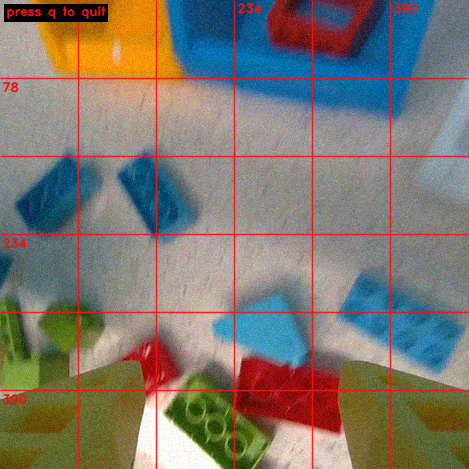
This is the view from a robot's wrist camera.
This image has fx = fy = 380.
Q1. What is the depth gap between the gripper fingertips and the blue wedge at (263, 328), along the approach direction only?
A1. Around 11.2 cm to go.

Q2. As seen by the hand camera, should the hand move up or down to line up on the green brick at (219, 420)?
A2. The gripper should go down.

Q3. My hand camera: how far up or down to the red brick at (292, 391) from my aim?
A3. Looks like 10.9 cm down.

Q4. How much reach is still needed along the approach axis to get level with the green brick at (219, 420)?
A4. The green brick at (219, 420): 9.2 cm.

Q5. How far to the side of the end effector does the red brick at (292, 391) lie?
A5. 3.2 cm to the right, roughly.

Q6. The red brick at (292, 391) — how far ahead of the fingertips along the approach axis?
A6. Approximately 9.5 cm.

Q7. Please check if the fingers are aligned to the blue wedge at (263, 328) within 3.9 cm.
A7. No

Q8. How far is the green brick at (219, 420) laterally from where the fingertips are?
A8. Best guess: 1.1 cm to the left.

